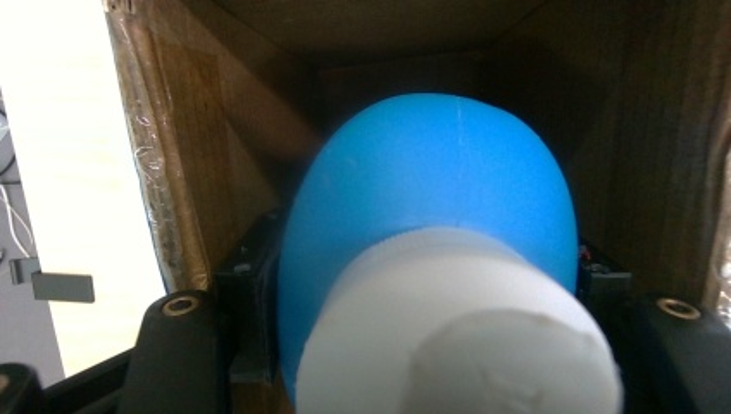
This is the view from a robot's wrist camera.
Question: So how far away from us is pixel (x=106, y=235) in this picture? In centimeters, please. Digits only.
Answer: 26.3

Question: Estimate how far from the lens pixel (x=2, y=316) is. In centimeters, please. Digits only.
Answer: 30.5

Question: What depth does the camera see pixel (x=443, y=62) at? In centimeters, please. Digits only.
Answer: 21.5

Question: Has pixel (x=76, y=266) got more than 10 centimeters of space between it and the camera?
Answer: yes

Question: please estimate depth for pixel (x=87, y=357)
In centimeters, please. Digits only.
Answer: 28.5

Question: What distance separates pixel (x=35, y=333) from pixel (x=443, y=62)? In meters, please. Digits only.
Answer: 0.377

